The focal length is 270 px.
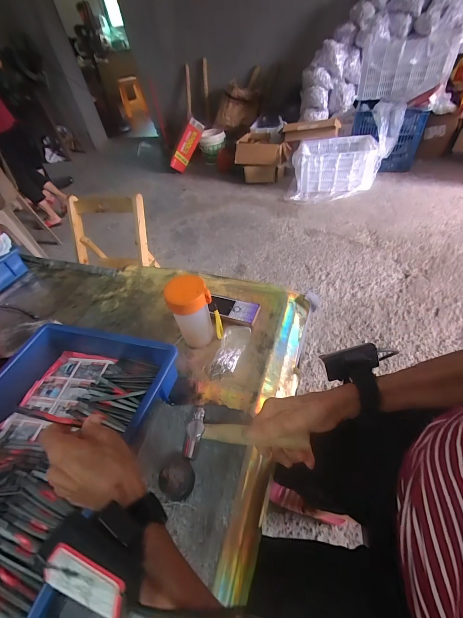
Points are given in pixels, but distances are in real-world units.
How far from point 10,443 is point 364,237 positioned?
1.720 m

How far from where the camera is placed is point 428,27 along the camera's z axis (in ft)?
5.333

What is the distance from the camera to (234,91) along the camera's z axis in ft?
6.751

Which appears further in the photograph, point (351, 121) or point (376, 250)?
point (351, 121)

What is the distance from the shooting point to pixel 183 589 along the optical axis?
18.7cm

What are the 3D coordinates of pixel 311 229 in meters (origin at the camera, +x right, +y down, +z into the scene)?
(0.485, -0.480, 1.671)

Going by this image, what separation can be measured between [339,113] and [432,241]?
1.262 m

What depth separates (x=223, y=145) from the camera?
2420 mm

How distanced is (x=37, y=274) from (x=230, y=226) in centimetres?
125.8

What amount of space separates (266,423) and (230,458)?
0.210 feet

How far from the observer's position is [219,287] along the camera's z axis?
63.3 cm

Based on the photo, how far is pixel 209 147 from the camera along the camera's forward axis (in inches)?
91.26

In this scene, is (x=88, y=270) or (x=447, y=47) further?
(x=447, y=47)

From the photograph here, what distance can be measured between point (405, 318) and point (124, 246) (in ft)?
6.226

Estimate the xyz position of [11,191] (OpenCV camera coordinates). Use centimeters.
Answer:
(-125.2, -66.6, 156.6)

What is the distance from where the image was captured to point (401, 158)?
6.416 feet

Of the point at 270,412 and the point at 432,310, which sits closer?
the point at 270,412

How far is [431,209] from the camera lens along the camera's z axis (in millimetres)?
1655

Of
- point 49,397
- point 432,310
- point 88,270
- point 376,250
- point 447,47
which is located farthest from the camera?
point 447,47

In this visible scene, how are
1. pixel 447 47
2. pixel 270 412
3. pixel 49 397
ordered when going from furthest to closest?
pixel 447 47 > pixel 49 397 > pixel 270 412

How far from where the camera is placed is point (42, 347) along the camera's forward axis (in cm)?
51.6

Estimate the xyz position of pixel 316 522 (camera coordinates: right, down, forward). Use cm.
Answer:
(23.0, 57.4, 74.0)

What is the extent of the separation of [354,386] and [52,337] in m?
0.522
